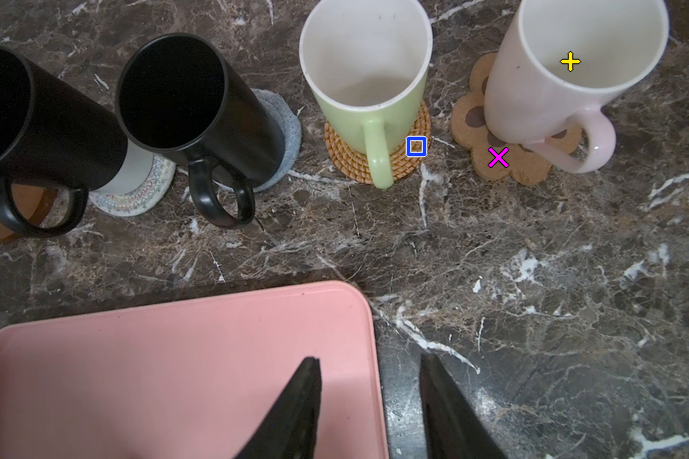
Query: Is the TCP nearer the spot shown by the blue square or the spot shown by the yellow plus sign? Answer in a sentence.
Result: Of the spot shown by the yellow plus sign and the spot shown by the blue square, the fingertips are closer to the spot shown by the blue square.
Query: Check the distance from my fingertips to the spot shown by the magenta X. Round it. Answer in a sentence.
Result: The straight-line distance between the gripper tips and the spot shown by the magenta X is 0.22 m.
